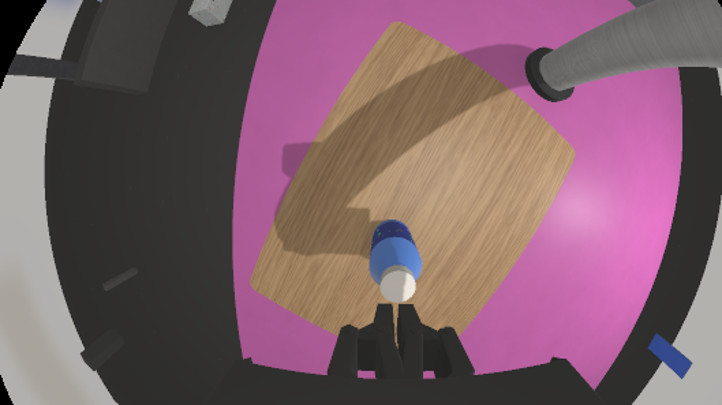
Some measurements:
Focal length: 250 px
[request] I need the approach-axis distance from the fingertips to the spot at pixel (315, 266). No need to be exact.
[reply] about 225mm
[request] Where is the bottle left-right relative to the gripper fingers, and how far? No need to be exact.
[reply] right 5mm
[request] Lining up with the spot at pixel (303, 188) — what's the left/right and up/down move for the gripper? No need to be exact.
[reply] left 115mm, up 61mm
